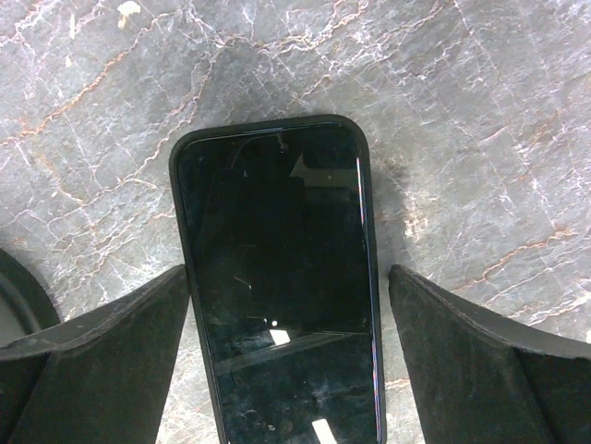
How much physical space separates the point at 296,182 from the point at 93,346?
0.08 metres

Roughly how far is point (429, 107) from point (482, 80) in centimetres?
2.1

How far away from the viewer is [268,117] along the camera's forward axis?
0.14 m

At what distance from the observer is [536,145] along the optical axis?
138 mm

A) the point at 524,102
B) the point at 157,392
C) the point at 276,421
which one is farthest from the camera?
the point at 276,421

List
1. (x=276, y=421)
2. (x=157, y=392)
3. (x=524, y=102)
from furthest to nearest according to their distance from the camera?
(x=276, y=421) → (x=524, y=102) → (x=157, y=392)

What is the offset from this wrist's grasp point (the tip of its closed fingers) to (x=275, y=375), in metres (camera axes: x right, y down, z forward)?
(-0.006, 0.044, 0.005)

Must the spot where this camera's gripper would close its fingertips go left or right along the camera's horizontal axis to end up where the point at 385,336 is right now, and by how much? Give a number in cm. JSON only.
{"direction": "right", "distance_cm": 4.2}

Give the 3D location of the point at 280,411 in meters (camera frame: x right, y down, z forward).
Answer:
(-0.006, 0.083, 0.157)

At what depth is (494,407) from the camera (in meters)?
0.07

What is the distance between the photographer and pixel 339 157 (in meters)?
0.13

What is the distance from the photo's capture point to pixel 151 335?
0.358ft

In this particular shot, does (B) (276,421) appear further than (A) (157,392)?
Yes

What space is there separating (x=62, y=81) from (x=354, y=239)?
13.1cm

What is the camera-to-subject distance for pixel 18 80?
0.14 m

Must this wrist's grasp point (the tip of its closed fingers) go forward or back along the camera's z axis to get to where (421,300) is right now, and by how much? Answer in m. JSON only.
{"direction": "back", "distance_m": 0.037}

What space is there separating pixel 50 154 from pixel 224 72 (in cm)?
8.1

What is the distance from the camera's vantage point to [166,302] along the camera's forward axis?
0.400 ft

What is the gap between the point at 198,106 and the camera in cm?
14.1

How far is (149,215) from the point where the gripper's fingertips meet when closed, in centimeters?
6.4

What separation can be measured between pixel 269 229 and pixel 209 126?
0.156 feet

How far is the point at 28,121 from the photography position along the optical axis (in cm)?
14.6

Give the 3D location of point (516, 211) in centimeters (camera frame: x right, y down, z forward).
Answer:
(9.0, -0.5, 14.4)

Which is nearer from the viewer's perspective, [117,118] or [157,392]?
[157,392]

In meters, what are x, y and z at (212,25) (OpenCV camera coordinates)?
(-0.030, -0.074, 0.134)

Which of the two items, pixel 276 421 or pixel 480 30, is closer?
pixel 480 30

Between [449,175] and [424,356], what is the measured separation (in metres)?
0.07
